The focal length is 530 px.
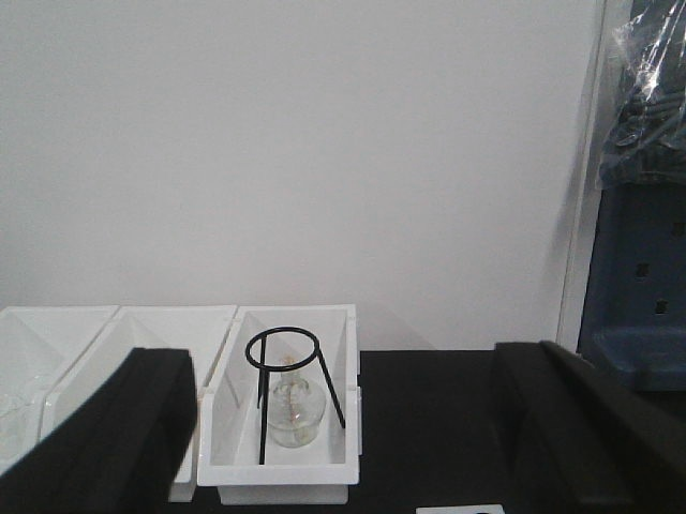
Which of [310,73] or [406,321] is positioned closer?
[310,73]

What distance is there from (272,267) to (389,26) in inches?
13.69

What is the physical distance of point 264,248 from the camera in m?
0.732

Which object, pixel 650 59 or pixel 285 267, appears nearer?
pixel 650 59

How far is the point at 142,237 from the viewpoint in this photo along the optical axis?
73.2 cm

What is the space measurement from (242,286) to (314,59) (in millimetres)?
326

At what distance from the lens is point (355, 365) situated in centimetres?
57.0

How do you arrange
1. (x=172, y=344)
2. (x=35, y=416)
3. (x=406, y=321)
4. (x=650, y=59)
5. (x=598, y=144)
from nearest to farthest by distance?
(x=35, y=416) < (x=650, y=59) < (x=598, y=144) < (x=172, y=344) < (x=406, y=321)

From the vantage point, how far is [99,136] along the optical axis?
68.2 centimetres

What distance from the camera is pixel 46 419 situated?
53.3cm

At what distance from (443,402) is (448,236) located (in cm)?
21.6

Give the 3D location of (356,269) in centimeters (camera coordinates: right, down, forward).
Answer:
(1.9, 3.8, 74.0)

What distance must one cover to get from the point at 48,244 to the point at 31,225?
0.034m

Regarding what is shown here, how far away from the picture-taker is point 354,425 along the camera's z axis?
0.511 m

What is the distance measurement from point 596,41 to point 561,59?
4.2 centimetres

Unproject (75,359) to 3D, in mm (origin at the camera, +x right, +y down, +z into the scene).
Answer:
(-301, 132, 603)

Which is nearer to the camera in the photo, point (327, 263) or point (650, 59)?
point (650, 59)

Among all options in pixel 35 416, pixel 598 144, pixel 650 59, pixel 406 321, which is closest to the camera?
pixel 35 416

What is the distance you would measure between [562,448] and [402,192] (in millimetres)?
623

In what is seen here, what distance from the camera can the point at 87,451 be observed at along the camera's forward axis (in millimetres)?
79

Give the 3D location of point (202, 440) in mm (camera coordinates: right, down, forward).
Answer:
(-134, 190, 511)

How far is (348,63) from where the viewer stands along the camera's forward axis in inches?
25.04

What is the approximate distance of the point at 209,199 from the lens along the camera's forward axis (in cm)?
70.8
